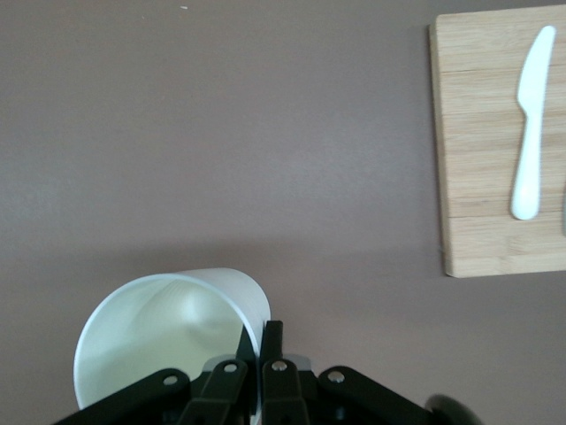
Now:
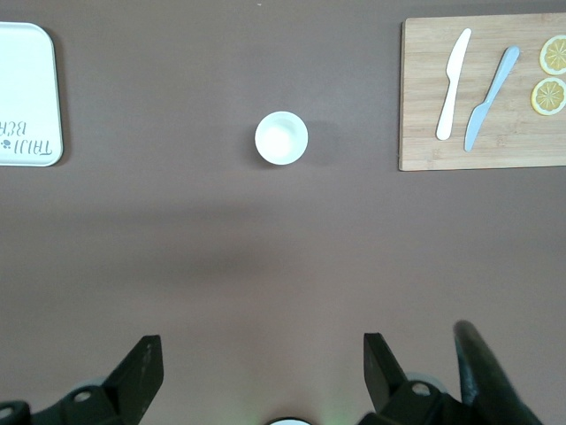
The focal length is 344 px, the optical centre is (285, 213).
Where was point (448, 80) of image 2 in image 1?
[523, 114]
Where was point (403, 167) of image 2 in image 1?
[455, 272]
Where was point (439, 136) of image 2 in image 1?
[516, 214]
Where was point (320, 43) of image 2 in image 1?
[291, 65]
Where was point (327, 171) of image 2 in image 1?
[316, 282]
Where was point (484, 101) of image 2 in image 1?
out of view
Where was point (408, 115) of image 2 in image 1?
[455, 178]
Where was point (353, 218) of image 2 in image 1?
[368, 366]
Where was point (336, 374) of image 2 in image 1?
out of view
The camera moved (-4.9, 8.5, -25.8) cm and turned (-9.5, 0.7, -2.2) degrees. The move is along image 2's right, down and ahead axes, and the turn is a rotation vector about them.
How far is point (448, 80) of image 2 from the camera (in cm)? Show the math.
In image 1: (523, 114)
Lens distortion: small
Corrected for the turn = (523, 114) rotated by (9.5, -0.7, 2.2) degrees = (536, 60)
Shift in x = 536 - 448 = 88 px
Pixels from centre = 536 - 285 = 251 px
Depth = (focal length * move right - pixels from centre * move ahead) / shift = (344 * (-4.9) - 251 * (-25.8)) / 88 = (-1685.6 - (-6475.8)) / 88 = 4790.2 / 88 = 54.4 cm
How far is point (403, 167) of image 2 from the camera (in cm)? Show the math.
In image 1: (455, 272)
Lens distortion: small
Corrected for the turn = (455, 272) rotated by (9.5, -0.7, 2.2) degrees = (446, 220)
Shift in y = 220 - 167 = 53 px
Pixels from centre = 220 - 213 = 7 px
Depth = (focal length * move down - pixels from centre * move ahead) / shift = (344 * 8.5 - 7 * (-25.8)) / 53 = (2924 - (-180.6)) / 53 = 3104.6 / 53 = 58.6 cm
